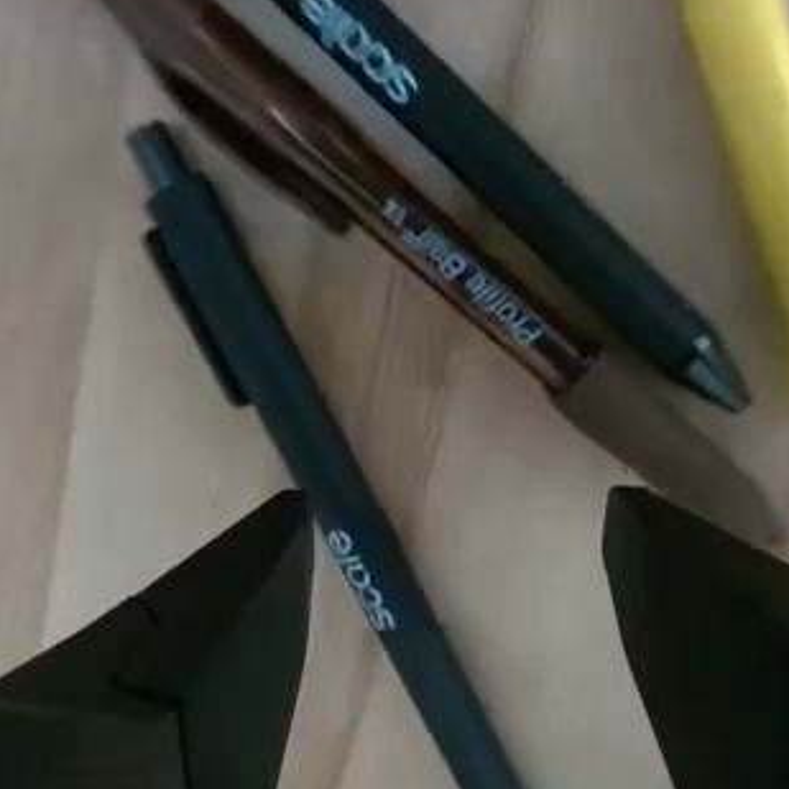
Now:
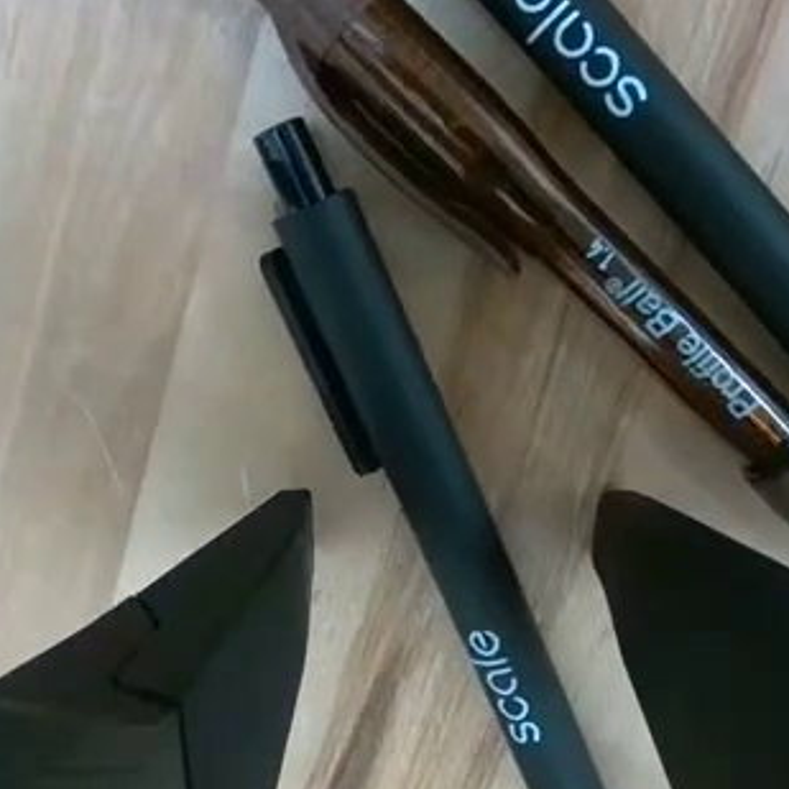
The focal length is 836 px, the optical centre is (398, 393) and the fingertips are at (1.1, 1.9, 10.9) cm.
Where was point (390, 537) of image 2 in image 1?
[261, 456]
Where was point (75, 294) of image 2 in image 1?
[9, 274]
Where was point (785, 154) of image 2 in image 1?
[561, 128]
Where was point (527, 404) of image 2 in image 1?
[369, 346]
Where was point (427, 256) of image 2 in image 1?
[275, 227]
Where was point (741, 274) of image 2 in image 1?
[521, 224]
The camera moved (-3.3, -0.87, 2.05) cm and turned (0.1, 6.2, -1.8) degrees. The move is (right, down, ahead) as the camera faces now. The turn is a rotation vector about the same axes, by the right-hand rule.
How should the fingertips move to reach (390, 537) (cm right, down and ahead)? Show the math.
Same point in image 1: (261, 456)
Lens distortion: small
Without the rotation = (261, 456) rotated by (-0.1, -6.2, 1.8) degrees = (164, 453)
Parallax in x = 164 - 390 = -226 px
Pixels from centre = 164 - 398 = -234 px
Depth = (focal length × move right - pixels from centre × move ahead) / parallax = (836 × (-3.3) - (-234) × 2.05) / (-226) = (-2758.8 - (-479.7)) / (-226) = -2279.1 / (-226) = 10.1 cm
Right of the camera = (x - centre x) × depth / focal length = (390 - 398) × 10.1 / 836 = -0.1 cm
Down from the camera = (y - centre y) × depth / focal length = (537 - 393) × 10.1 / 836 = 1.7 cm
Offset = (right, down, depth) - fingertips = (-0.1, 1.7, 10.1) - (1.1, 1.9, 10.9) = (-1.2, -0.2, -0.8) cm
If I closed now, would that point be between the fingertips? yes
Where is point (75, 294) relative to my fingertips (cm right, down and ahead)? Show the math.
Same point in image 1: (9, 274)
Lens distortion: small
Without the rotation = (9, 274) rotated by (-0.1, -6.2, 1.8) degrees = (-103, 254)
Parallax in x = -103 - 75 = -178 px
Pixels from centre = -103 - 398 = -501 px
Depth = (focal length × move right - pixels from centre × move ahead) / parallax = (836 × (-3.3) - (-501) × 2.05) / (-178) = (-2758.8 - (-1027.05)) / (-178) = -1731.75 / (-178) = 9.7 cm
Right of the camera = (x - centre x) × depth / focal length = (75 - 398) × 9.7 / 836 = -3.7 cm
Down from the camera = (y - centre y) × depth / focal length = (294 - 393) × 9.7 / 836 = -1.1 cm
Offset = (right, down, depth) - fingertips = (-3.7, -1.1, 9.7) - (1.1, 1.9, 10.9) = (-4.8, -3.0, -1.2) cm
If I closed now, would that point be between the fingertips? no
